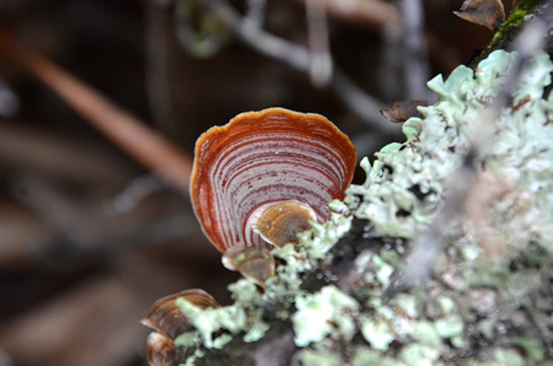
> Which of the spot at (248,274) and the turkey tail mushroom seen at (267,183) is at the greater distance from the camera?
turkey tail mushroom seen at (267,183)
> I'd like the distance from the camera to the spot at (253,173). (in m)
0.151
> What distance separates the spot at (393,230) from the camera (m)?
0.132
